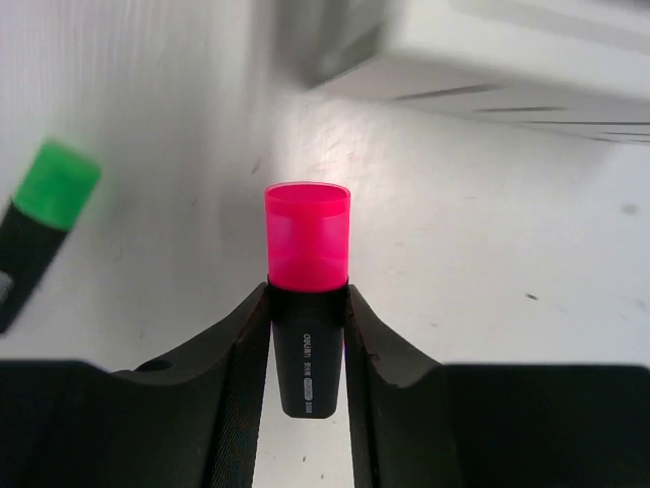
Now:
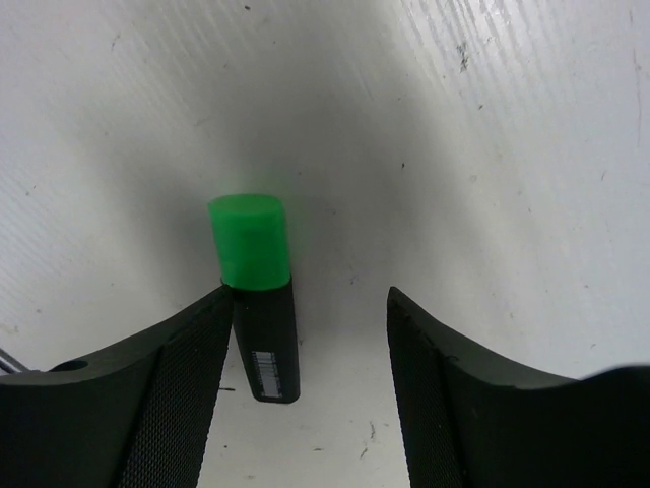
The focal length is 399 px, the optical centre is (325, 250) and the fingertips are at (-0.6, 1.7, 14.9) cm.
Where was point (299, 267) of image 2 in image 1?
[78, 229]
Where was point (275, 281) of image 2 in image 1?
[56, 222]
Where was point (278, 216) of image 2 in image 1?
[93, 181]
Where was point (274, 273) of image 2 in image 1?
[60, 217]
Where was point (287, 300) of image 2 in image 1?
[54, 243]
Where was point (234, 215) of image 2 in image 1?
[62, 159]
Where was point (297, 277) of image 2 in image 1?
[73, 233]
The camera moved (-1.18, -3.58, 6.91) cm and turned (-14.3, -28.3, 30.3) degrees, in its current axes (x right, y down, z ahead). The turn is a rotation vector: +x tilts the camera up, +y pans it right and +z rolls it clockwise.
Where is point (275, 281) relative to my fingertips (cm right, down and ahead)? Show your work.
Match in image 1: (56, 222)
Lens distortion: small
Corrected for the turn = (56, 222) rotated by (14.3, 28.3, -30.3) degrees = (272, 208)
Shift in y = 208 - 281 = -73 px
Pixels from centre = 208 - 250 = -42 px
Depth = (focal length * move down - pixels from centre * move ahead) / shift = (399 * (-3.58) - (-42) * 6.91) / (-73) = (-1428.42 - (-290.22)) / (-73) = -1138.2 / (-73) = 15.6 cm
Right of the camera = (x - centre x) * depth / focal length = (275 - 325) * 15.6 / 399 = -2.0 cm
Down from the camera = (y - centre y) * depth / focal length = (281 - 250) * 15.6 / 399 = 1.2 cm
Offset = (right, down, depth) - fingertips = (-2.0, 1.2, 15.6) - (-0.6, 1.7, 14.9) = (-1.4, -0.5, 0.7) cm
Would the fingertips close on that exact spot? maybe
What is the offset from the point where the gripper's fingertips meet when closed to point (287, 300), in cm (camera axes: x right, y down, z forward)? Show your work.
Match in image 1: (54, 243)
Lens distortion: small
Corrected for the turn = (54, 243) rotated by (14.3, 28.3, -30.3) degrees = (280, 223)
Shift in y = 223 - 300 = -77 px
Pixels from centre = 223 - 250 = -27 px
Depth = (focal length * move down - pixels from centre * move ahead) / shift = (399 * (-3.58) - (-27) * 6.91) / (-77) = (-1428.42 - (-186.57)) / (-77) = -1241.85 / (-77) = 16.1 cm
Right of the camera = (x - centre x) * depth / focal length = (287 - 325) * 16.1 / 399 = -1.5 cm
Down from the camera = (y - centre y) * depth / focal length = (300 - 250) * 16.1 / 399 = 2.0 cm
Offset = (right, down, depth) - fingertips = (-1.5, 2.0, 16.1) - (-0.6, 1.7, 14.9) = (-0.9, 0.3, 1.2) cm
Would the fingertips close on that exact spot? maybe
